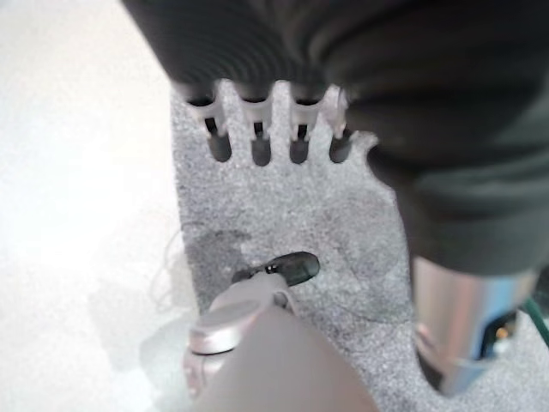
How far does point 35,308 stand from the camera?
0.530m

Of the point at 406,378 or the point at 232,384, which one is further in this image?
the point at 406,378

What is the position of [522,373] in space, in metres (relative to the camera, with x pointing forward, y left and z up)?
(0.654, -0.596, -0.373)

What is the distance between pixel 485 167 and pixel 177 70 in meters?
0.083

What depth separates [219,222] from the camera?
60.5cm

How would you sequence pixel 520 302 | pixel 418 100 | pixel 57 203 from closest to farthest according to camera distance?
1. pixel 418 100
2. pixel 520 302
3. pixel 57 203

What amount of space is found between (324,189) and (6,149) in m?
0.694

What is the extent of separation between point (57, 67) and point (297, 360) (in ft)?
2.613

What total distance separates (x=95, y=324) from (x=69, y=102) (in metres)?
0.484

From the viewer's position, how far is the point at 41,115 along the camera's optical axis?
58.2 cm

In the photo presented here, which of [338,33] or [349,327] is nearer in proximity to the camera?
[338,33]

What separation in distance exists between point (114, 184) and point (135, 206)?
0.067 m

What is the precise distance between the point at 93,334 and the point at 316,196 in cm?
55.0

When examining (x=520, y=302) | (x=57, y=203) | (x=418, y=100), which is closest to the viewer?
(x=418, y=100)

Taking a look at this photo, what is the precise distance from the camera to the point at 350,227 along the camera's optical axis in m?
0.642

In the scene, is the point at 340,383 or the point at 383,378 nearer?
the point at 340,383

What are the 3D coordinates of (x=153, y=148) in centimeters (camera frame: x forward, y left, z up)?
(60.8, 28.7, 16.5)

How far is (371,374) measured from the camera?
0.595 m

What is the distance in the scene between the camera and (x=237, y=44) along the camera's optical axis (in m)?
0.066

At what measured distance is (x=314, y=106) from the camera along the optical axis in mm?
107

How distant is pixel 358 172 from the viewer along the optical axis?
2.191ft

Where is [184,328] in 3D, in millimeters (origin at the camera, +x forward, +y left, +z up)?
(566, 202, -223)

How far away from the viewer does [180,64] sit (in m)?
0.077
